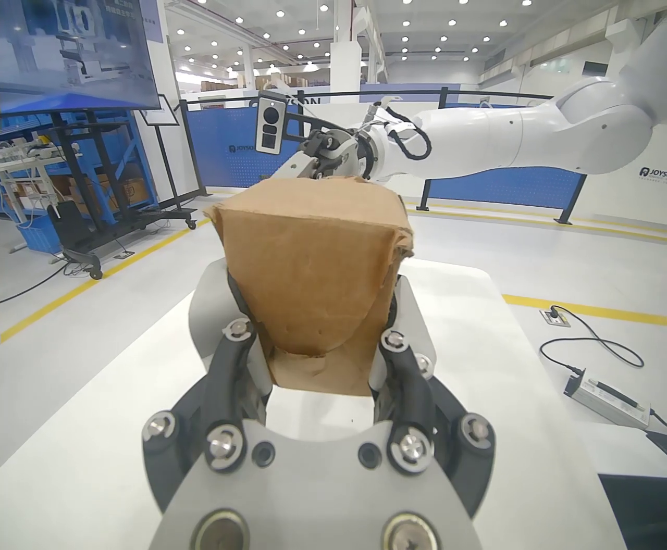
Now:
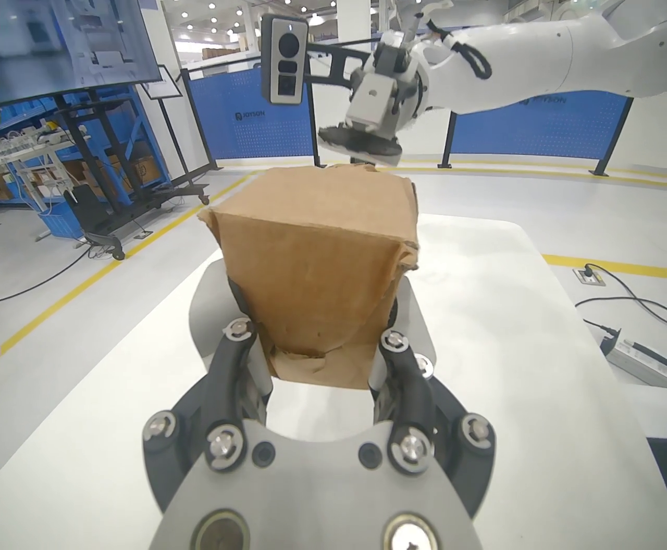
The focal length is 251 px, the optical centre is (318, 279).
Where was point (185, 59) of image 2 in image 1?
[184, 89]
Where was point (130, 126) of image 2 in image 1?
[123, 148]
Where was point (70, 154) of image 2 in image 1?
[58, 169]
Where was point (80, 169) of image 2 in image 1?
[67, 184]
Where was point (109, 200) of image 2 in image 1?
[93, 217]
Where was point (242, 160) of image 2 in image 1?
[232, 189]
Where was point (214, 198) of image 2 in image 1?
[201, 223]
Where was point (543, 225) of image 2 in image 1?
[511, 268]
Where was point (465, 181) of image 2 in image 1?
[441, 224]
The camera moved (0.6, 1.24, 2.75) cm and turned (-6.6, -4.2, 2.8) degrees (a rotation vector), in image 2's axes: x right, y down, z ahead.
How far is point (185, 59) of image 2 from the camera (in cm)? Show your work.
In image 1: (184, 89)
Lens distortion: too large to triangulate
Depth by eye ≈ 315.2 cm
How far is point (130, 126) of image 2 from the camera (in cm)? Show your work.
In image 1: (123, 148)
Lens distortion: too large to triangulate
Depth by eye ≈ 223.8 cm
